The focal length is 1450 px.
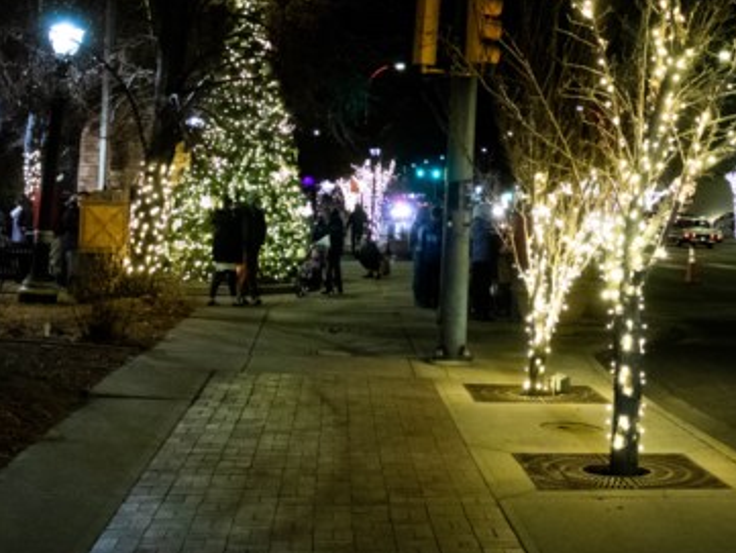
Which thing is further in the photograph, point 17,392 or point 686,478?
point 17,392

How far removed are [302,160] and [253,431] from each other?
31.4 m

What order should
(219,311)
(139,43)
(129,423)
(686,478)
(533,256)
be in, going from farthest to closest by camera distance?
(139,43)
(219,311)
(533,256)
(129,423)
(686,478)

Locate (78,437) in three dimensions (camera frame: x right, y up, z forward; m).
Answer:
(-1.94, -1.08, 10.54)

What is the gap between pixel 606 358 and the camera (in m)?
17.4

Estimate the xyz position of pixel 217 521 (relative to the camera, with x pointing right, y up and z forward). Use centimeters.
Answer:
(-79, -131, 823)

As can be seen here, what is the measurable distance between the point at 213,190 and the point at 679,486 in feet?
56.0

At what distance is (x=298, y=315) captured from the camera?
2200 cm

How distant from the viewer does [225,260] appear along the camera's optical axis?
23.2m

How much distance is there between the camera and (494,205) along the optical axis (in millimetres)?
25107

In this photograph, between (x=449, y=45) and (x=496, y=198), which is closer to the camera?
(x=449, y=45)

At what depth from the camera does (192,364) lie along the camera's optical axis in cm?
1510

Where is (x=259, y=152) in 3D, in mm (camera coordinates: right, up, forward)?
(-1848, 2174, 25730)

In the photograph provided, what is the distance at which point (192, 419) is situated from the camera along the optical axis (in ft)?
38.8

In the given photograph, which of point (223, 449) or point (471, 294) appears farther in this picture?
point (471, 294)

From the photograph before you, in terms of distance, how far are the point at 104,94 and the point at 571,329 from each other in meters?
10.4

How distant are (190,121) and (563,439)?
16267 mm

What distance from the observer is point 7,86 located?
31496mm

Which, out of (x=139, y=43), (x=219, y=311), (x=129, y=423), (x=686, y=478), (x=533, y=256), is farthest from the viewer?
(x=139, y=43)

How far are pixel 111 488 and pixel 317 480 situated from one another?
4.02 feet

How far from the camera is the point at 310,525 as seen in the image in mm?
8104

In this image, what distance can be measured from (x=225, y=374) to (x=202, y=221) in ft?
35.2

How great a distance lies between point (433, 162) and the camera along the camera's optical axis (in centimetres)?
3945
